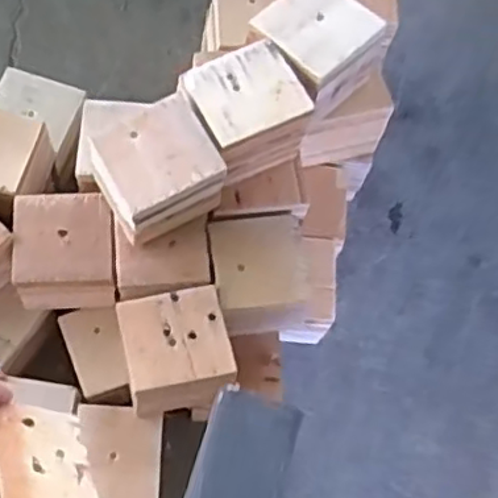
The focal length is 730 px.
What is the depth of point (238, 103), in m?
0.63
